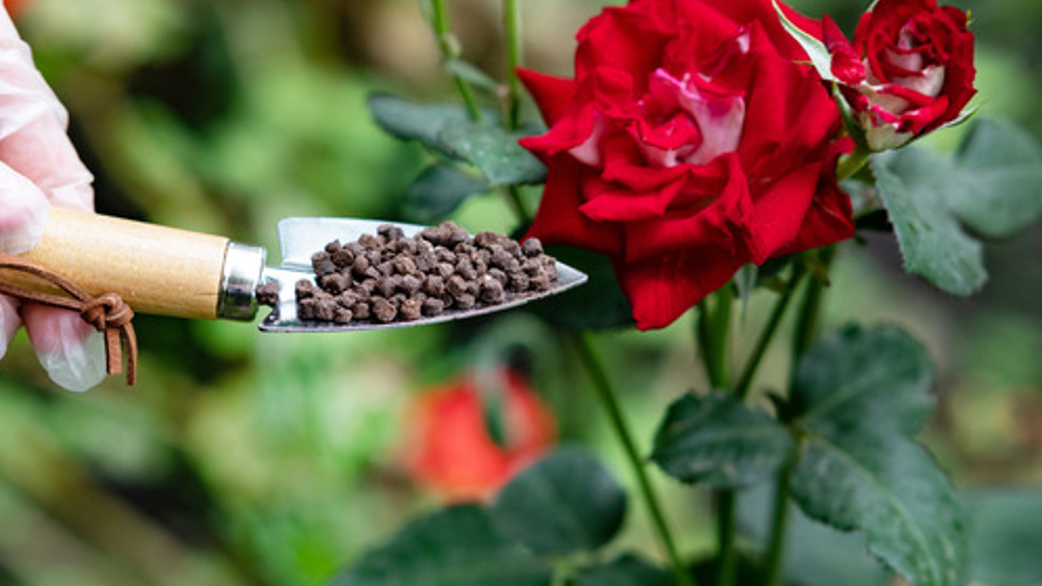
Along whichever side is longest, how long is the brown granule pile? 71 mm
Along whichever side is longest, how long is the trowel metal blade? 80 mm
Measure how far the red rose @ [689, 143] and the garden trowel @ [88, 252] are from each other. 148 mm
